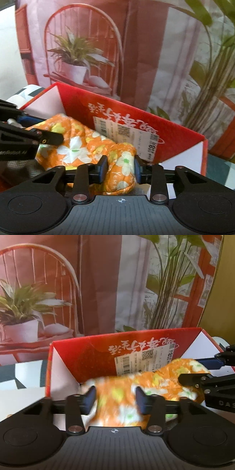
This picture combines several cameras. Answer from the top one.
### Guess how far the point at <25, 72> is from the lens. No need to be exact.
74 centimetres

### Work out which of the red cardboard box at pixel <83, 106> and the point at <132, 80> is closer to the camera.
the red cardboard box at pixel <83, 106>

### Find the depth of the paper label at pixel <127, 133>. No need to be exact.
25 centimetres

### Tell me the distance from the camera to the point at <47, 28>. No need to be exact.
44 centimetres

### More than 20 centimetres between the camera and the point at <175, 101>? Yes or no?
yes

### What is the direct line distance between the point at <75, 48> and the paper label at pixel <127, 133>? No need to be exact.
41 centimetres

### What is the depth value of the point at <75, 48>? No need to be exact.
46 centimetres

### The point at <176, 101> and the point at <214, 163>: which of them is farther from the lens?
the point at <176, 101>

